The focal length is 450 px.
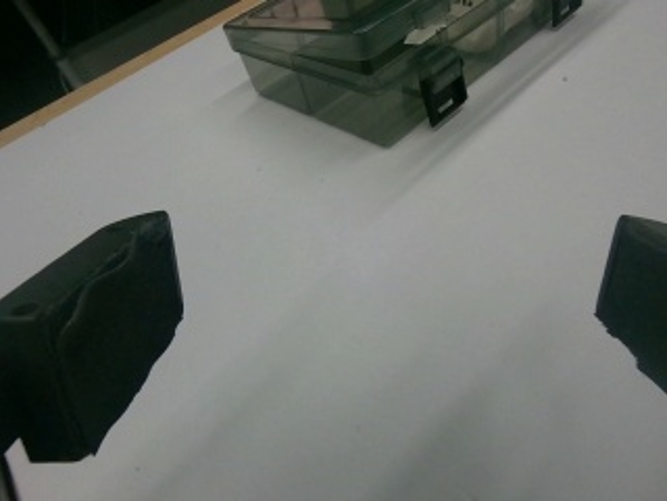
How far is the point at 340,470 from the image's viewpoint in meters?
0.133

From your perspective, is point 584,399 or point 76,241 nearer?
point 584,399

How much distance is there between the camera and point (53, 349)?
6.4 cm

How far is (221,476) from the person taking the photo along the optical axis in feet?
0.463

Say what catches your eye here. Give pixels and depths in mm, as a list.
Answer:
- box (374, 63): 203 mm

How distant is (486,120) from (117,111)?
274 mm

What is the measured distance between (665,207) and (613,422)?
91mm

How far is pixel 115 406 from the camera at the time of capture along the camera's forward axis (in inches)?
2.98

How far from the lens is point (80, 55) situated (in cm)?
149.1

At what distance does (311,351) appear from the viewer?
16.3 cm

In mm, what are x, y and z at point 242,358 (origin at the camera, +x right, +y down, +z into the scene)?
(-33, 40, 169)

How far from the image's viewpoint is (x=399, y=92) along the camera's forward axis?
21.5 centimetres

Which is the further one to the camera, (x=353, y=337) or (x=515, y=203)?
(x=515, y=203)

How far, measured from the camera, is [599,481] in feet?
0.373

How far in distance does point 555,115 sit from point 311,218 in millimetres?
130

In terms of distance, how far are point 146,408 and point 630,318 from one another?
154 millimetres

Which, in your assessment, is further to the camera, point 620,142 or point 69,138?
point 69,138

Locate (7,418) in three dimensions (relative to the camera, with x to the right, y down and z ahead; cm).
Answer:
(-4.5, 2.3, 6.5)
